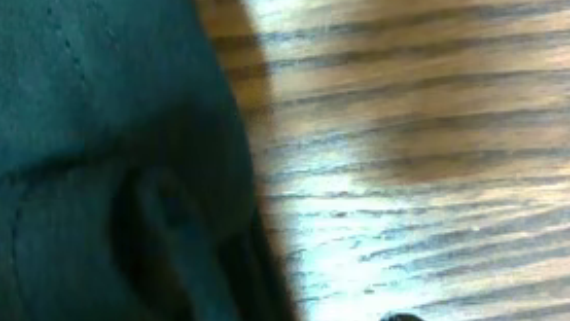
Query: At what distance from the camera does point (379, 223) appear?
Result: Around 129 millimetres.
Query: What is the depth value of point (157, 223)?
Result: Maybe 113 millimetres.
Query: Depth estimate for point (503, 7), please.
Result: Roughly 115 millimetres from the viewpoint.
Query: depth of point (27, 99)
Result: About 114 millimetres.
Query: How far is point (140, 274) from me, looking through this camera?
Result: 113 millimetres.
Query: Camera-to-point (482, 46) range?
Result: Maybe 118 millimetres.
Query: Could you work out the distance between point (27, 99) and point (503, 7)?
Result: They're about 82 millimetres apart.
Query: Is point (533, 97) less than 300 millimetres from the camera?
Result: yes
